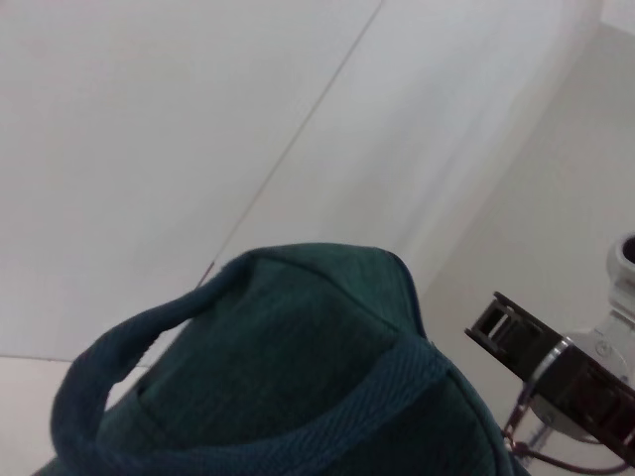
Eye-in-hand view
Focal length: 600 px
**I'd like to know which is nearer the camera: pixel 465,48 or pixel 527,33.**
pixel 465,48

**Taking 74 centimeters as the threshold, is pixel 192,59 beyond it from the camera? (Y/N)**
N

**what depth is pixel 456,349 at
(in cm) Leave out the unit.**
162.6

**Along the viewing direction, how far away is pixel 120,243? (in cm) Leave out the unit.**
54.5

